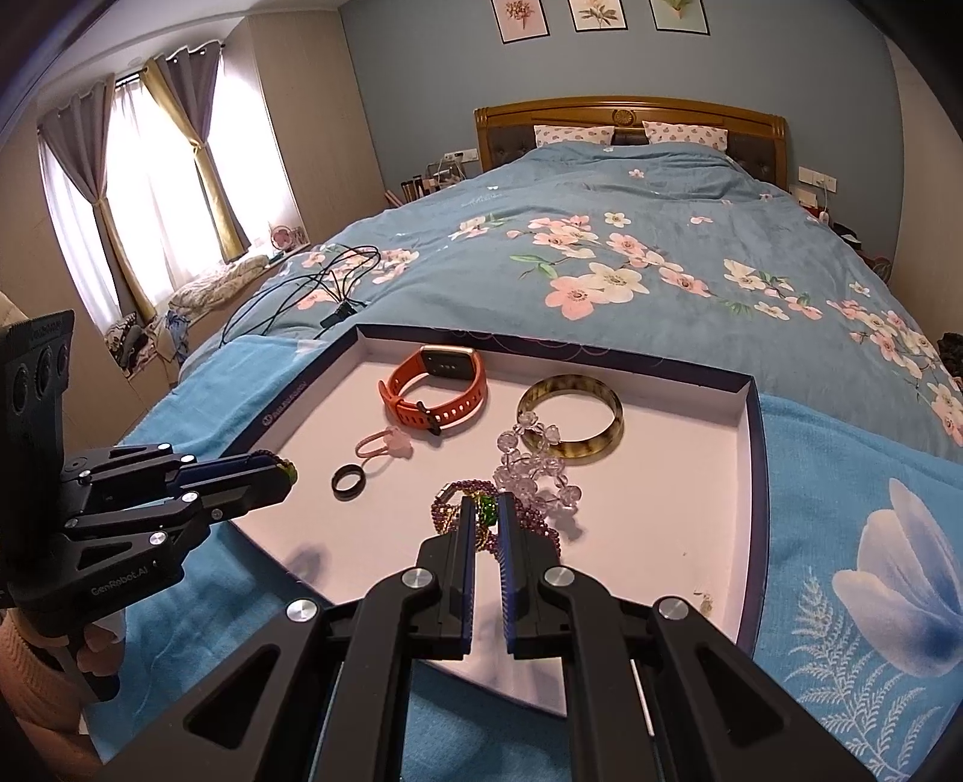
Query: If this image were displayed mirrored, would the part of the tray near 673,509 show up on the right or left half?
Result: left
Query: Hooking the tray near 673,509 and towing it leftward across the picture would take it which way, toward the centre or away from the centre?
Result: toward the centre
